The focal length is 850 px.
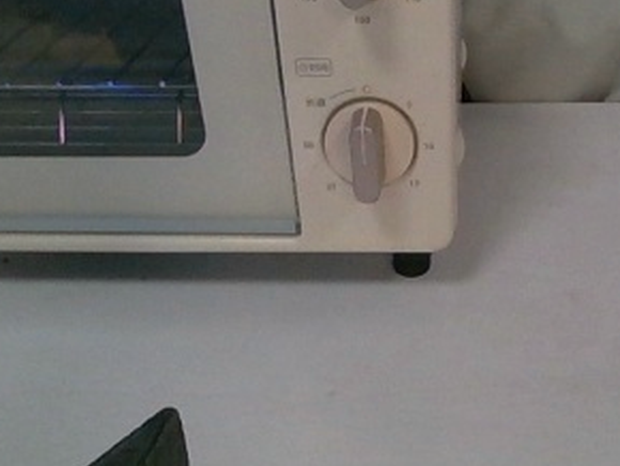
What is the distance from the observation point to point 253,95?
32.7 centimetres

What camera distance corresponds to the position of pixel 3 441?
12.68 inches

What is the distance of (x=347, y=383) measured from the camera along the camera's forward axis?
32.9 centimetres

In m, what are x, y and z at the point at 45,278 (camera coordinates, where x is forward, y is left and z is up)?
(0.411, 0.118, -0.021)

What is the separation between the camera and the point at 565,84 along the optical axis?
53.1 centimetres

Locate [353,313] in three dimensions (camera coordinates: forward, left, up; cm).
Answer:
(36.7, -1.9, -3.4)

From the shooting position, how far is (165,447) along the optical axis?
0.318 feet

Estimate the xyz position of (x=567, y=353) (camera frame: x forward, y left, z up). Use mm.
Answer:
(331, -103, -49)

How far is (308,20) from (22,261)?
201mm

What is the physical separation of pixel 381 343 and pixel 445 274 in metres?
0.057

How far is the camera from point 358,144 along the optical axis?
0.307 m

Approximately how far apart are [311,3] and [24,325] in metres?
0.187

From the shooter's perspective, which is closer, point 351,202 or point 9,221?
point 351,202

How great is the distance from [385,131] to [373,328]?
0.085m

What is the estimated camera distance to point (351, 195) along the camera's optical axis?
0.340m

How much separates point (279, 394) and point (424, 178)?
10.0 centimetres

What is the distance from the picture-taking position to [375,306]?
0.370 metres

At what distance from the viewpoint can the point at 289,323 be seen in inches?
14.37

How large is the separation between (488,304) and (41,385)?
182mm

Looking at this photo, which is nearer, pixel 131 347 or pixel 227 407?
pixel 227 407
